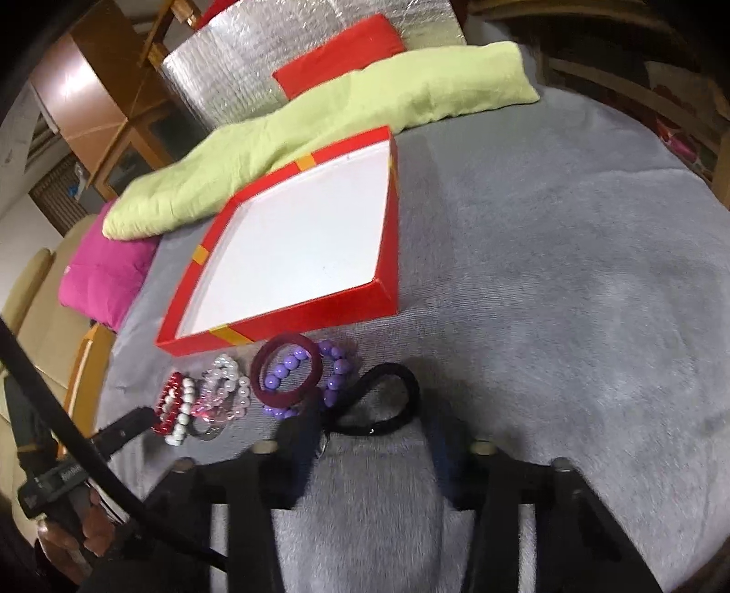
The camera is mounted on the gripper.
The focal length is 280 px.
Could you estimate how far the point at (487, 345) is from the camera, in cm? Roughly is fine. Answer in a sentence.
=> The camera sees the point at (487, 345) at a depth of 13 cm.
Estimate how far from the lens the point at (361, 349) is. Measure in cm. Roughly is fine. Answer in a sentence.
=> The camera is separated from the point at (361, 349) by 16 cm.
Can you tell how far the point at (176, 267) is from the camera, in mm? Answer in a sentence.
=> The point at (176, 267) is at a depth of 412 mm.
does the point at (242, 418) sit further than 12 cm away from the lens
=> Yes
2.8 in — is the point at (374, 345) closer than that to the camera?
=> No
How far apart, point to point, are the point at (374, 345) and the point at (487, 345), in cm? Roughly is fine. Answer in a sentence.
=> In the real scene, the point at (374, 345) and the point at (487, 345) are separated by 6 cm, point to point.
